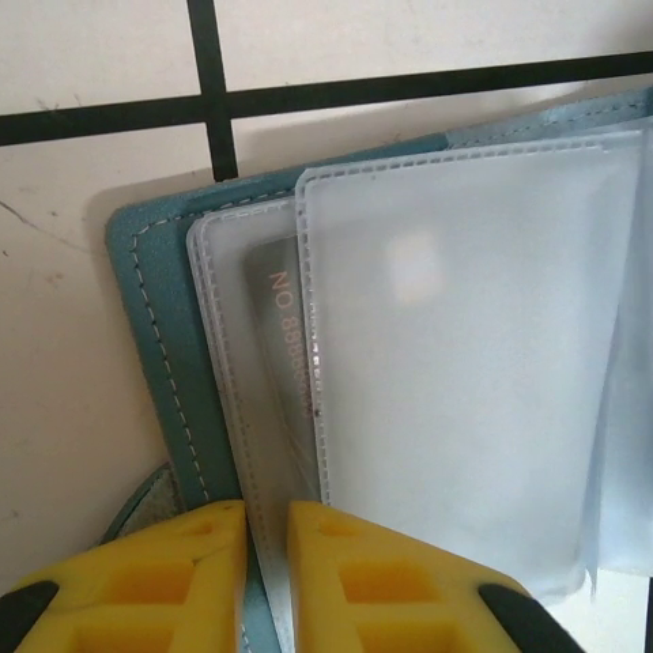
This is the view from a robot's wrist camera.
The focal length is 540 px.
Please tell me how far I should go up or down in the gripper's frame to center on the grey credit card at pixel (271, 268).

The gripper should go 4.4 cm up.

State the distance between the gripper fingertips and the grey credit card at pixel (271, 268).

It measures 4.5 cm.

